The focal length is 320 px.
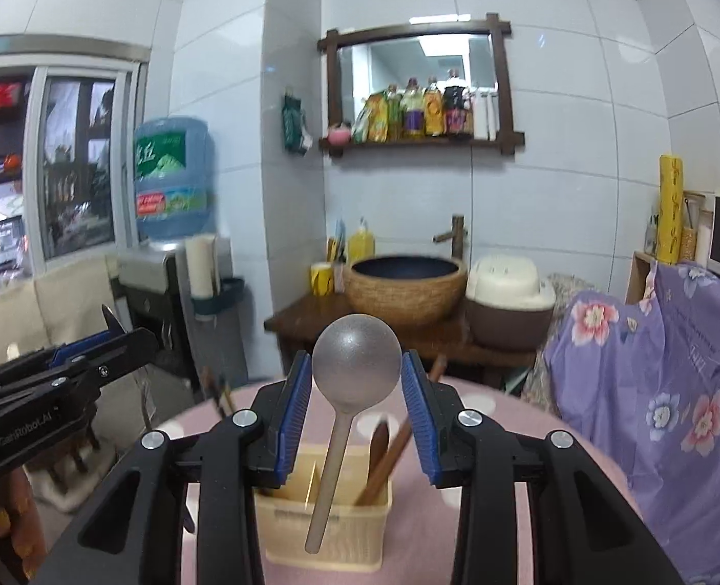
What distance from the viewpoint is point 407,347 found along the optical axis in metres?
0.799

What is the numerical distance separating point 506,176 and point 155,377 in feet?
4.816

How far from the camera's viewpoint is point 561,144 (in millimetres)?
871

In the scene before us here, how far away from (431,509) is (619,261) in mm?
1143

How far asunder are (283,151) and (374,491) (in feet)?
3.304

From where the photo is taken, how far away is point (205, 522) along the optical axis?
0.043m

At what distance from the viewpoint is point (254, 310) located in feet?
3.427

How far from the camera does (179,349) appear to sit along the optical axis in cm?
84.8

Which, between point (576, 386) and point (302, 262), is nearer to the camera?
point (576, 386)

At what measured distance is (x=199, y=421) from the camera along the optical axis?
493 millimetres

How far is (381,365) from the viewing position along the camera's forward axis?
0.408 ft

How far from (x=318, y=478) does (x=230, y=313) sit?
2.851ft

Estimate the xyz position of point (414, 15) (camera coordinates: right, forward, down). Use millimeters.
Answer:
(221, 876, -1098)

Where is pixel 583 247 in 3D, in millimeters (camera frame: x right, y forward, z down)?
(837, 954, -157)

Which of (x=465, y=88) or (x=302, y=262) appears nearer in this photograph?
(x=465, y=88)

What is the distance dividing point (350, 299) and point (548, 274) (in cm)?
74.9

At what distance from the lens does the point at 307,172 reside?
1.114 m

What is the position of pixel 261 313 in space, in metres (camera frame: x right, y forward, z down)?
(-0.335, 1.036, 0.072)

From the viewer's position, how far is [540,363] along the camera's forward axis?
682 mm

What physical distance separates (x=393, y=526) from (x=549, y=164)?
1.151 meters

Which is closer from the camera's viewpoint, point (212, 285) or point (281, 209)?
point (212, 285)
